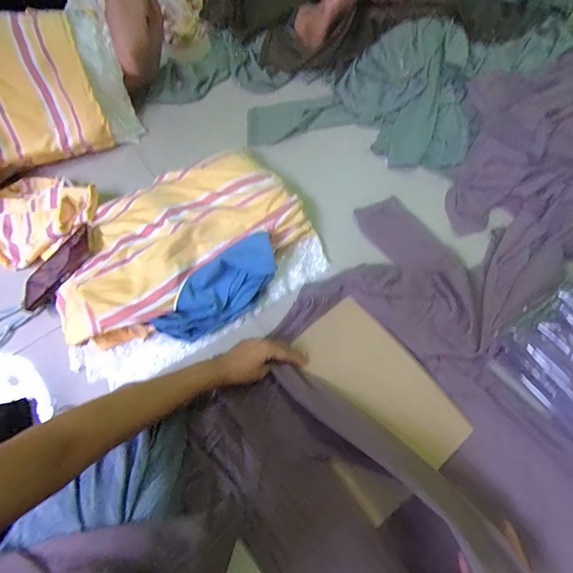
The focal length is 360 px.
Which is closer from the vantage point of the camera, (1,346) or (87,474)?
(87,474)

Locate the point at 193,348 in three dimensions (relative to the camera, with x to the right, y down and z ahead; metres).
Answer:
(-0.155, 0.103, 0.605)

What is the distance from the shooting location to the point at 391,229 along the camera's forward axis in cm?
66.7

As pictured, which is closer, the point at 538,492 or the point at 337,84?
the point at 538,492

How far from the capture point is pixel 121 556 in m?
0.387

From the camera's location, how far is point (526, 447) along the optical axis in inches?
20.40

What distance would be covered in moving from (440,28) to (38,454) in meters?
0.992

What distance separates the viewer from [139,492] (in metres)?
0.419

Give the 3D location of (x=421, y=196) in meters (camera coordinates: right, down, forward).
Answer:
(0.265, -0.177, 0.715)

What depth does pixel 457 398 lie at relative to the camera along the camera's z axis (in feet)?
1.786

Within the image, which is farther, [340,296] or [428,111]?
[428,111]

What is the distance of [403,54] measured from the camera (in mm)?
765

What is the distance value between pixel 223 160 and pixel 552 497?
725mm

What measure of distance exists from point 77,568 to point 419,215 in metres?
0.718

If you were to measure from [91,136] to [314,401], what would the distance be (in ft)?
2.236

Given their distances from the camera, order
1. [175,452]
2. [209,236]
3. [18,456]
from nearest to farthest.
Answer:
[18,456]
[175,452]
[209,236]

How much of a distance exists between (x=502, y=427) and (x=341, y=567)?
0.980ft

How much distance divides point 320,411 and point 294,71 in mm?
743

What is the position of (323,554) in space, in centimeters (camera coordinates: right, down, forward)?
(4.9, 35.9, 48.7)

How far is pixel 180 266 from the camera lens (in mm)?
567

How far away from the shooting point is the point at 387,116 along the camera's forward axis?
0.772 metres

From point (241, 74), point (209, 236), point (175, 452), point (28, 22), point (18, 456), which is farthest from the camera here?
point (241, 74)

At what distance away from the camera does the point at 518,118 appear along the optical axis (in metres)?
0.689
